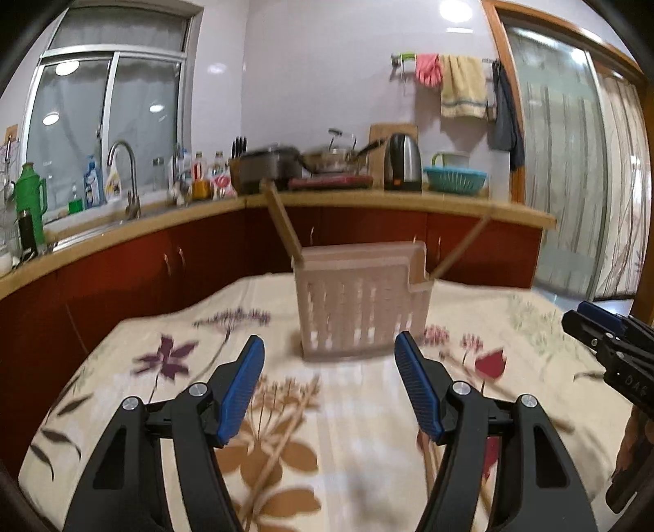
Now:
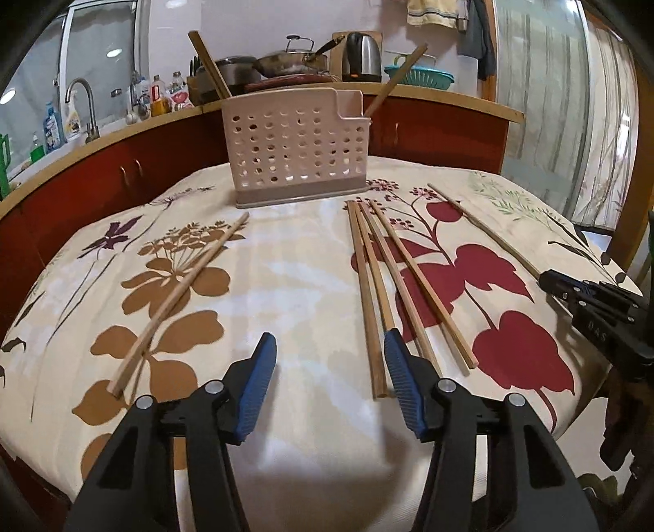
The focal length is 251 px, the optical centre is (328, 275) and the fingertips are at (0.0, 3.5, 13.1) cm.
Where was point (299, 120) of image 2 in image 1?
[370, 291]
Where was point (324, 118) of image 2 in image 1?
[394, 288]
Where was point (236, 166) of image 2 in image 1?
[308, 329]
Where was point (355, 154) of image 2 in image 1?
[417, 317]
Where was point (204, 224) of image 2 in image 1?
[273, 378]
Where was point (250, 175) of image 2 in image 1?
[320, 338]
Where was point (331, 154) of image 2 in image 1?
[396, 319]
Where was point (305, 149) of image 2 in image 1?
[374, 316]
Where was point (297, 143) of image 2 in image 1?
[367, 311]
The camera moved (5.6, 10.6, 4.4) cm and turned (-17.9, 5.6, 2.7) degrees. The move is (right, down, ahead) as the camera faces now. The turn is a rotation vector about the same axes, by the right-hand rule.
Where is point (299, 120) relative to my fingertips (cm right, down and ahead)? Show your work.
Match in image 1: (370, 291)
Lens distortion: too large to triangulate
Depth ≈ 25.6 cm
Right of the camera ≈ -3.5 cm
Down from the camera ≈ -18.3 cm
From the fingertips = (right, down, depth) − fingertips = (-3.5, -18.3, 25.6) − (0.0, 3.5, 13.1) = (-3.5, -21.8, 12.5) cm
Is that point where the fingertips would close? no
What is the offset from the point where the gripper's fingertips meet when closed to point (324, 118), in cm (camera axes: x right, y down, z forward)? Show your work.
Match in image 1: (394, 288)
Lens distortion: too large to triangulate
Depth ≈ 25.8 cm
Right of the camera ≈ -0.5 cm
Down from the camera ≈ -18.8 cm
From the fingertips = (right, down, depth) − fingertips = (-0.5, -18.8, 25.8) − (0.0, 3.5, 13.1) = (-0.5, -22.3, 12.7) cm
Is that point where the fingertips would close? no
